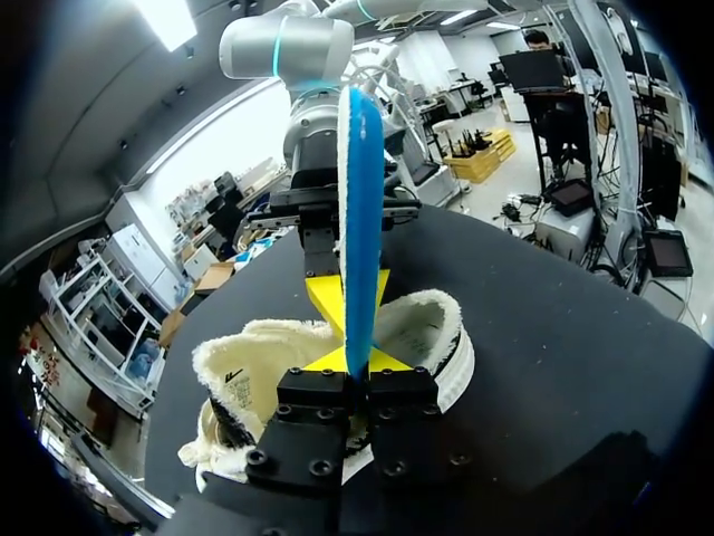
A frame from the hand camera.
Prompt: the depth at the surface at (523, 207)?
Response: Roughly 131.9 centimetres.

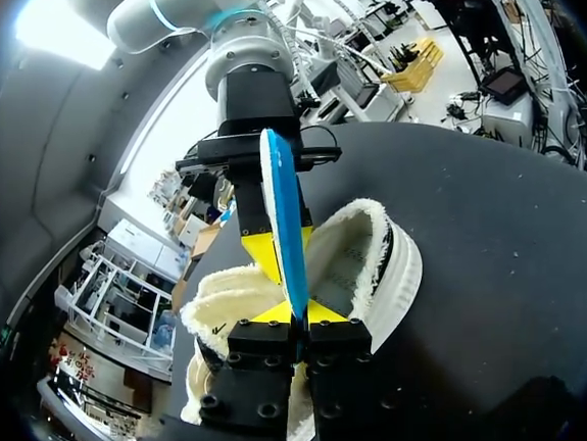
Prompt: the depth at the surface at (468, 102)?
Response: Roughly 96.8 centimetres.

